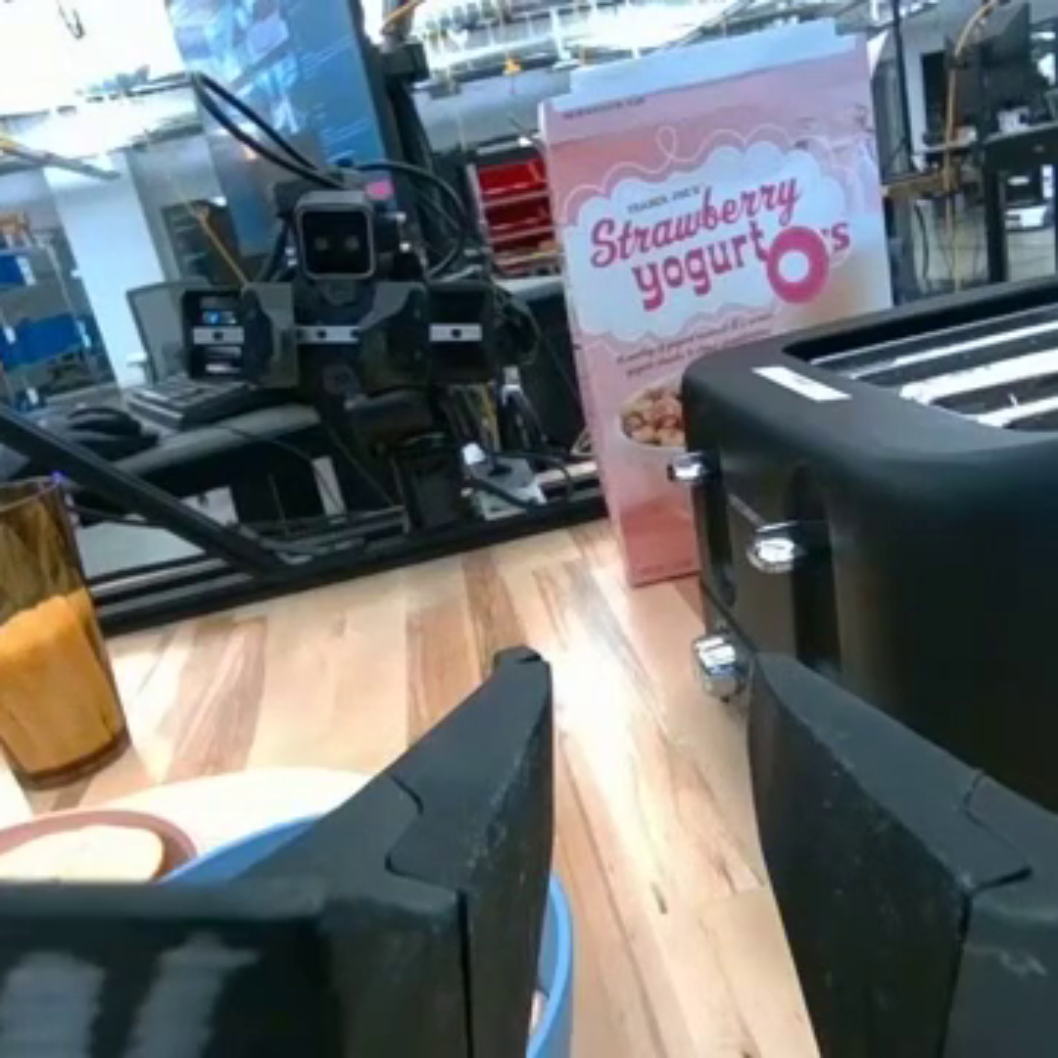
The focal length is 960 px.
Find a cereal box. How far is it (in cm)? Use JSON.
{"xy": [709, 145], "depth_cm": 58.5}
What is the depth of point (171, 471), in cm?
126.0
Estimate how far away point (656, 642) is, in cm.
56.8
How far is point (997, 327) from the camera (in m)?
0.46
